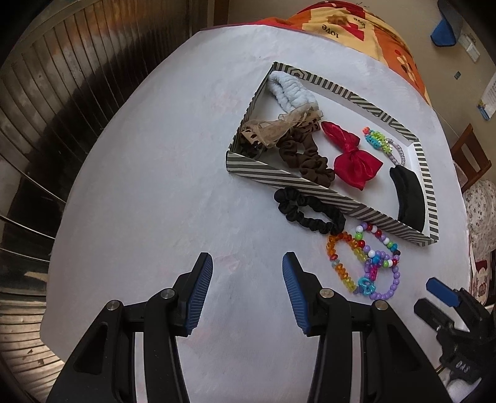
Operator: Panning which way, right or left, would be a mistake if you want the red bow centred in the shot?
Robot: Left.
Operator: Suppose you stand behind the camera facing the same way. Which shoulder, left or right, is the red bow farther from?
Robot: Left.
